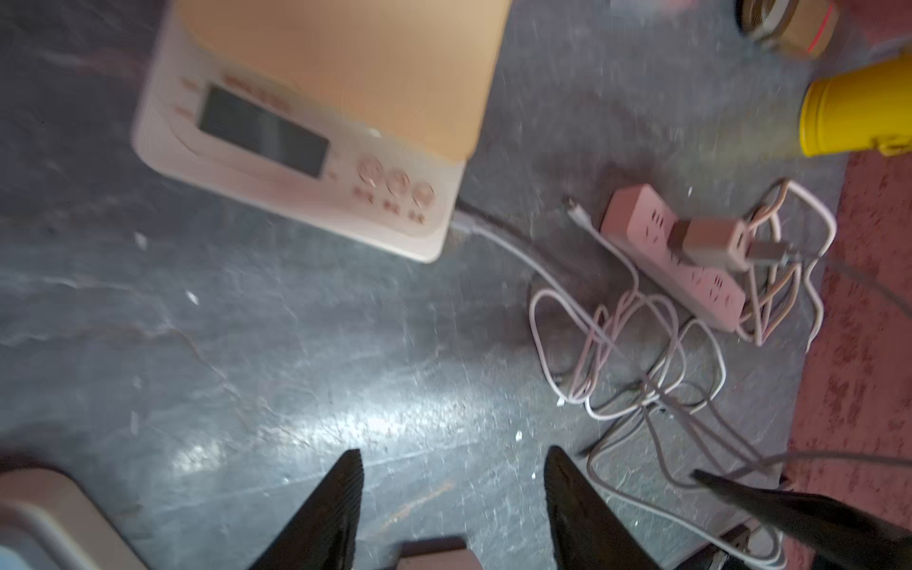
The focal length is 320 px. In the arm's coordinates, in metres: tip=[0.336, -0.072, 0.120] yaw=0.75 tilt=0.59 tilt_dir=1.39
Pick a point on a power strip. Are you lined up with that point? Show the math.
Power strip: at (700, 281)
Spot straight below the gripper: (366, 350)
Offset right in the picture ≈ 0.311 m
Offset up in the picture ≈ 0.021 m
Picture right, in the arm's axes = (cos(yaw), sin(yaw)) = (cos(0.75), sin(0.75)) = (0.732, 0.682)
Picture up, in the arm's axes = (-sin(yaw), cos(yaw)) = (-0.682, 0.732)
Move = offset right · picture right + offset up · picture up = 0.311 · (0.732, 0.682) + 0.021 · (-0.682, 0.732) = (0.213, 0.227) m
Target = tip + move = (0.336, -0.072) + (0.213, 0.227) = (0.549, 0.155) m
Length of the move = √(0.213² + 0.227²) = 0.311 m
Lined up (within 0.02 m)? 0.311 ≥ 0.02, so no
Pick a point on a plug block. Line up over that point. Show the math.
Plug block: at (710, 237)
Spot straight below the gripper: (366, 350)
Offset right in the picture ≈ 0.248 m
Offset up in the picture ≈ 0.061 m
Picture right, in the arm's axes = (cos(yaw), sin(yaw)) = (cos(0.75), sin(0.75)) = (0.732, 0.682)
Picture up, in the arm's axes = (-sin(yaw), cos(yaw)) = (-0.682, 0.732)
Move = offset right · picture right + offset up · picture up = 0.248 · (0.732, 0.682) + 0.061 · (-0.682, 0.732) = (0.140, 0.214) m
Target = tip + move = (0.336, -0.072) + (0.140, 0.214) = (0.476, 0.142) m
Length of the move = √(0.140² + 0.214²) = 0.256 m
Already lined up (within 0.02 m)? 0.256 ≥ 0.02, so no
